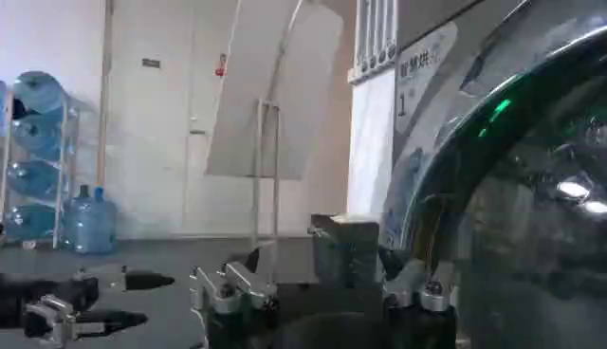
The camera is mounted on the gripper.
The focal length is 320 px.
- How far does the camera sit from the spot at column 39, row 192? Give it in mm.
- approximately 2318 mm
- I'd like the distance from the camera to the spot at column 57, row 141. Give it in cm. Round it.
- approximately 237 cm
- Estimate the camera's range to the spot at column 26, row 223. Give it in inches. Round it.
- approximately 90 in
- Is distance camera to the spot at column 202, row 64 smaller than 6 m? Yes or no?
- yes
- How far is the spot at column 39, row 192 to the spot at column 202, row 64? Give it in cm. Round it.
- approximately 168 cm
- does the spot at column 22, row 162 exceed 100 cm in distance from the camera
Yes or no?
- yes
